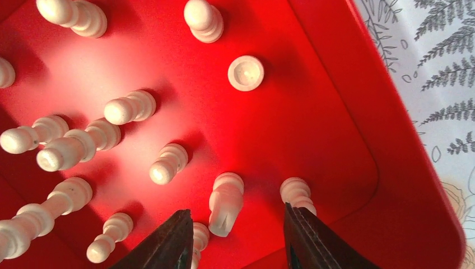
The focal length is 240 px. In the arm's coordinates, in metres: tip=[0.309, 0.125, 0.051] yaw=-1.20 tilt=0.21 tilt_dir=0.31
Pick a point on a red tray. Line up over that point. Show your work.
Red tray: at (319, 128)
Where the gripper would land: (243, 193)
Offset right in the picture ≈ 0.040 m
Offset up in the picture ≈ 0.029 m
Picture right, in the arm's axes = (cos(yaw), sin(yaw)) = (cos(-1.20), sin(-1.20)) = (0.362, -0.932)
Picture up, in the arm's axes = (-sin(yaw), cos(yaw)) = (0.932, 0.362)
Move = offset right × picture right + offset up × picture up = 0.040 × (0.362, -0.932) + 0.029 × (0.932, 0.362) = (0.042, -0.027) m
Target = tip + move = (0.309, 0.125) + (0.042, -0.027) = (0.351, 0.098) m
Length of the move = √(0.042² + (-0.027)²) = 0.050 m
Lined up before moving (within 0.02 m)? 0.050 ≥ 0.02, so no
